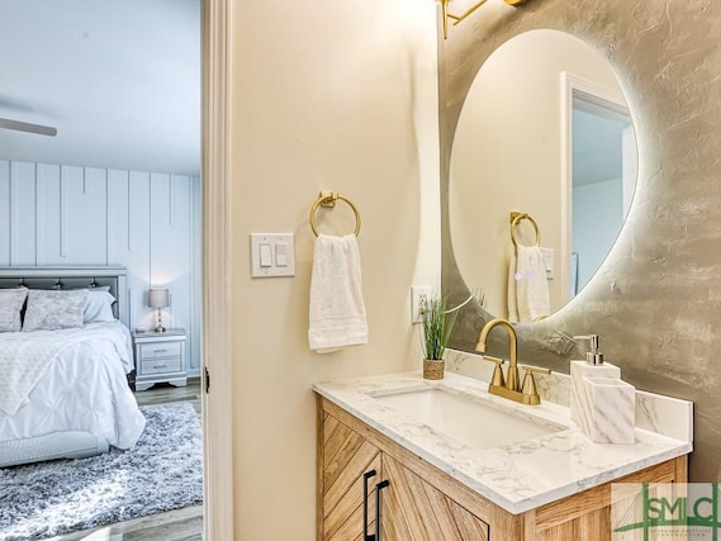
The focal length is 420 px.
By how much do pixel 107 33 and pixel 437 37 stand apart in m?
1.65

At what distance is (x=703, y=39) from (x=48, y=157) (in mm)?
5012

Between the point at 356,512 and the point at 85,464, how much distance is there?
2.42m

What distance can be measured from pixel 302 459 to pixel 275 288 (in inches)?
21.1

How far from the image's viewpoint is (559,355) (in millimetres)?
1138

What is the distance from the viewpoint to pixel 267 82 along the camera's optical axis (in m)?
1.24

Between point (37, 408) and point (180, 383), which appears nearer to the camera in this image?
point (37, 408)

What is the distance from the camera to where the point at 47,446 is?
101 inches

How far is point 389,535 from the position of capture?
3.02 feet

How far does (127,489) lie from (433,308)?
2.11 metres

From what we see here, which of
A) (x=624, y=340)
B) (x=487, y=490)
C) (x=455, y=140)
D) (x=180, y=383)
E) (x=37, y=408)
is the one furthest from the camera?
(x=180, y=383)

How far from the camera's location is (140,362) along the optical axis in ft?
14.4

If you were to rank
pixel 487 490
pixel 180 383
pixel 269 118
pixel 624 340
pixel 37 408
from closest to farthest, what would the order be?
pixel 487 490
pixel 624 340
pixel 269 118
pixel 37 408
pixel 180 383

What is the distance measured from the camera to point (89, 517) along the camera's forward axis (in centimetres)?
203

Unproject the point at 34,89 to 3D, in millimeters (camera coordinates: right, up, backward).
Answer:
(-2079, 1157, -2573)

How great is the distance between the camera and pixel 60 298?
155 inches

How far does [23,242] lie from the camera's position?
4.20 m

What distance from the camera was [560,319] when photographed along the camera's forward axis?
114 centimetres

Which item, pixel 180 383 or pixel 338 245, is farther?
pixel 180 383

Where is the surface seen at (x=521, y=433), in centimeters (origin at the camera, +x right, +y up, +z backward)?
(40, -41, -106)

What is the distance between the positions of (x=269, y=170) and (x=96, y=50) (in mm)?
1699

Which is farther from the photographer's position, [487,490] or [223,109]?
[223,109]

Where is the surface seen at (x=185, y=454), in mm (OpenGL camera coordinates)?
(-1194, -1253, -2792)
